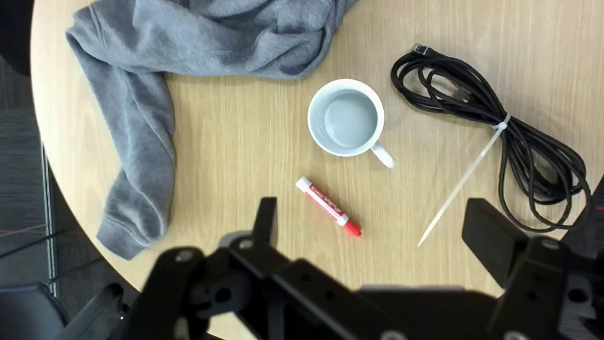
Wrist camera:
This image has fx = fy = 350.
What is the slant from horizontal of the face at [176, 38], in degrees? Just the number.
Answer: 20
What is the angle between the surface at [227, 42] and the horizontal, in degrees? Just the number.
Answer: 28
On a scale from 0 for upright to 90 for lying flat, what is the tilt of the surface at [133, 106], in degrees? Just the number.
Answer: 76
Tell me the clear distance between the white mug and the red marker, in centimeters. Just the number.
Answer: 6.3
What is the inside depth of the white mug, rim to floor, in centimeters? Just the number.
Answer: 8.6
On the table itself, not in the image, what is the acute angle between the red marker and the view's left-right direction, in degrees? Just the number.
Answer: 41
